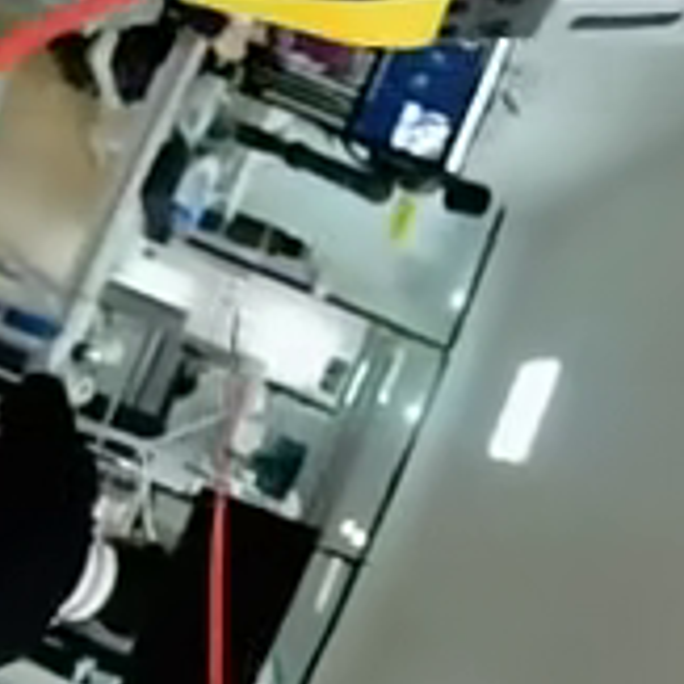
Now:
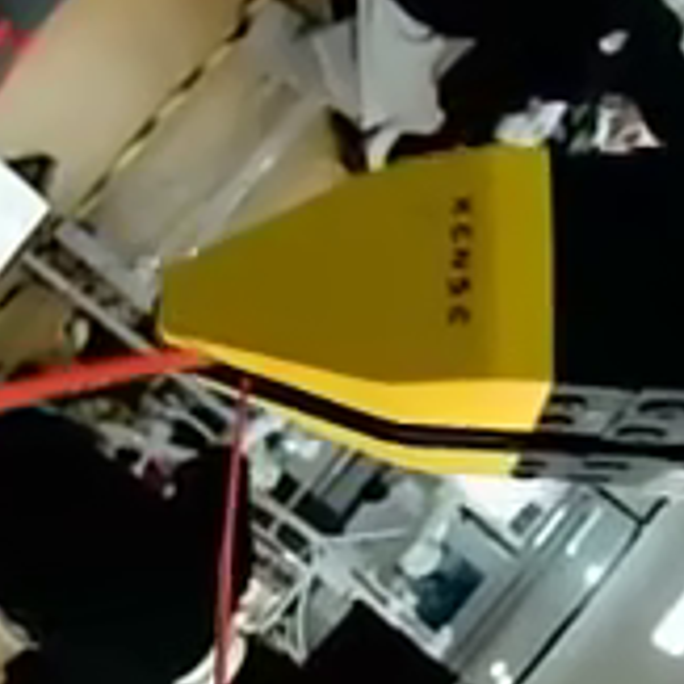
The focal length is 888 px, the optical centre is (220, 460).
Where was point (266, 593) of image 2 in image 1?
[113, 504]
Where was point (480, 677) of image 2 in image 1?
[335, 537]
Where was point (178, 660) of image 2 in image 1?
[56, 588]
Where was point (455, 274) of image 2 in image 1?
out of view
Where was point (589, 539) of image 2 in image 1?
[398, 383]
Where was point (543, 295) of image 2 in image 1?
out of view
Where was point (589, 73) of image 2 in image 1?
out of view
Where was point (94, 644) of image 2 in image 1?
out of view
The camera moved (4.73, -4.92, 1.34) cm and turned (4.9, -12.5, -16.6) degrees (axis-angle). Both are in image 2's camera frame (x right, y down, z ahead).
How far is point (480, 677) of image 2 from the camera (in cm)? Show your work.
Match in image 1: (335, 537)
Lens distortion: too large to triangulate
Estimated depth ≈ 584.7 cm
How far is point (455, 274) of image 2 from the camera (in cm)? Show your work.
Match in image 1: out of view, so can't triangulate
Estimated depth ≈ 8.4 cm
